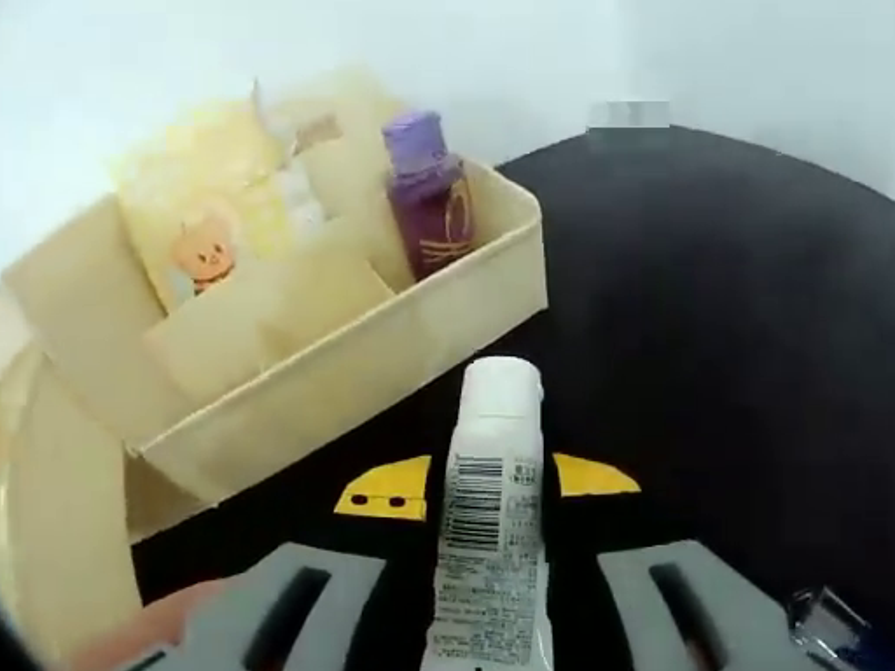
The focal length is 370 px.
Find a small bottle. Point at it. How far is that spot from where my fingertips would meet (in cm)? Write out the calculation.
Where the fingertips would meet: pixel (475, 436), depth ≈ 12.4 cm
Small bottle: pixel (429, 189), depth ≈ 15.9 cm
Forward = object depth - fingertip depth = 15.9 - 12.4 = 3.5 cm
Right of the fingertips ≈ -2.1 cm
Down from the fingertips ≈ -9.6 cm
Total distance = √(forward² + right² + down²) = √(3.5² + (-2.1)² + (-9.6)²) = 10.4 cm
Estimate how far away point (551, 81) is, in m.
0.376
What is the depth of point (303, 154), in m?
0.202
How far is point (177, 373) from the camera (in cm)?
15.2
